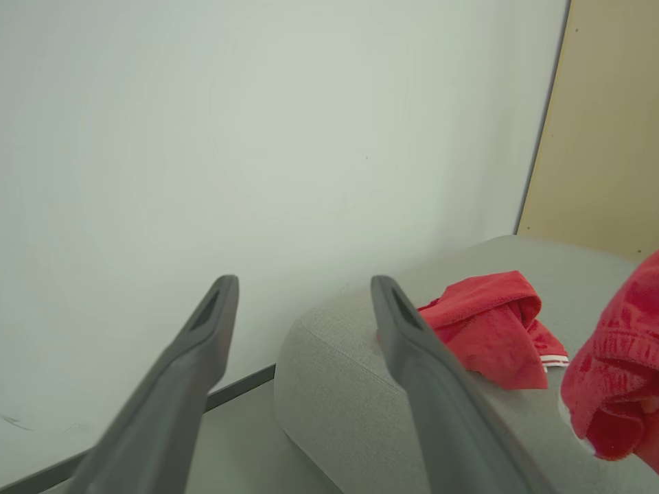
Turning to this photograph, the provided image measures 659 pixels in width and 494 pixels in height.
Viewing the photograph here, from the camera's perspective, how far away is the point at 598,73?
123.6cm

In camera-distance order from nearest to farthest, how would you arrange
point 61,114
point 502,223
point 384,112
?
point 61,114 → point 384,112 → point 502,223

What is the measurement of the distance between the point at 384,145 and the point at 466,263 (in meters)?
0.423

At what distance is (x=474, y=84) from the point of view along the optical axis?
128.1 cm

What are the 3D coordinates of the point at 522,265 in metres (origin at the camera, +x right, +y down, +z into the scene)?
(0.495, 0.048, 0.882)

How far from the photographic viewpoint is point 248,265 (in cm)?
80.9

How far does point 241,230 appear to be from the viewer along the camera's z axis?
766 millimetres

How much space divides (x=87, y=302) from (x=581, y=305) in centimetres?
93.5

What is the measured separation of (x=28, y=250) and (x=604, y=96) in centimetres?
174.5

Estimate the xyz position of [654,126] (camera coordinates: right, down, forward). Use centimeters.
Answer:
(108.4, -40.2, 111.0)

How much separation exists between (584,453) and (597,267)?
719mm

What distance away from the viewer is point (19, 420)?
55.2 centimetres

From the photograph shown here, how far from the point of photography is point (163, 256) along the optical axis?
0.658 m

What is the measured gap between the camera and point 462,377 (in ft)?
0.227

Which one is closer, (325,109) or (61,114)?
(61,114)

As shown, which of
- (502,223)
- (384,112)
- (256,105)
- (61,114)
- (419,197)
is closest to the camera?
(61,114)

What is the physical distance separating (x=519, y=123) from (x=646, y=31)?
0.584 m

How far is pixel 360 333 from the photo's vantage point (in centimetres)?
56.8

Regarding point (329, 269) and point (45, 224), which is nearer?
point (45, 224)

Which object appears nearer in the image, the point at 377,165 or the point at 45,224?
the point at 45,224

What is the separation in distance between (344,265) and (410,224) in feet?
1.151

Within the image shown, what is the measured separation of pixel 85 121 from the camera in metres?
0.507

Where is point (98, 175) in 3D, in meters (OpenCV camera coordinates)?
(-0.391, -0.122, 0.541)
